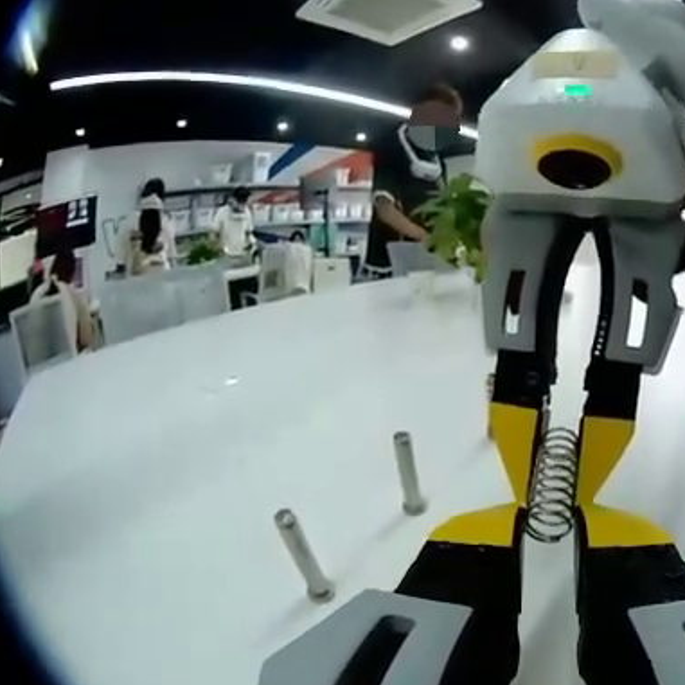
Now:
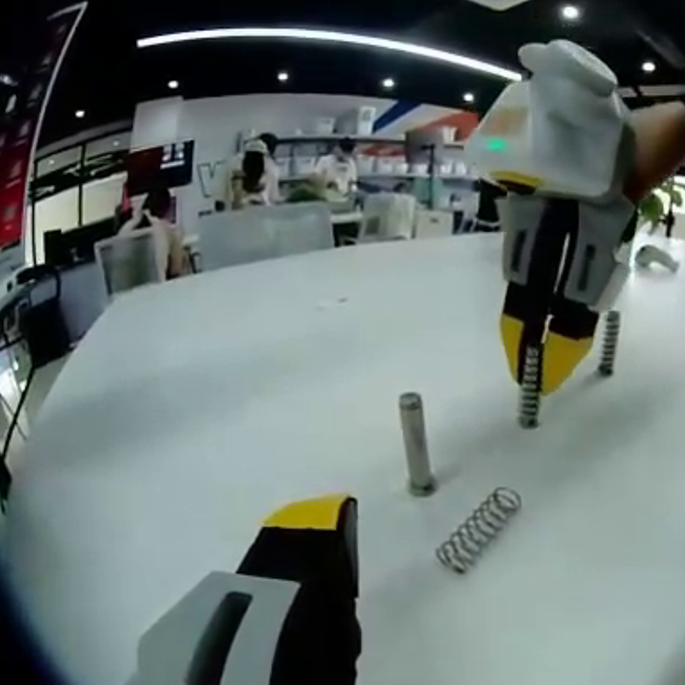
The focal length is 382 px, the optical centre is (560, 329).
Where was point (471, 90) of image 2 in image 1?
[364, 130]
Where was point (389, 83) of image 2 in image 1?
[283, 126]
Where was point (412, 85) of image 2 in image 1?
[306, 127]
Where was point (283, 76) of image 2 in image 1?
[182, 122]
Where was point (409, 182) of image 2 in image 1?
[304, 229]
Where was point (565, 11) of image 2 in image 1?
[454, 43]
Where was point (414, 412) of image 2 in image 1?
[292, 529]
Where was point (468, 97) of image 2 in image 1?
[360, 137]
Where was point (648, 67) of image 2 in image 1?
hidden
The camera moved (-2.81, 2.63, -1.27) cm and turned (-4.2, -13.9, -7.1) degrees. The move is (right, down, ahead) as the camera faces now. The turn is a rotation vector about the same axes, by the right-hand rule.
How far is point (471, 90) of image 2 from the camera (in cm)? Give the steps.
In image 1: (364, 130)
Lens distortion: too large to triangulate
Depth ≈ 418.2 cm
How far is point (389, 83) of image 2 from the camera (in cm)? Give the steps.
In image 1: (283, 126)
Lens distortion: too large to triangulate
Depth ≈ 363.8 cm
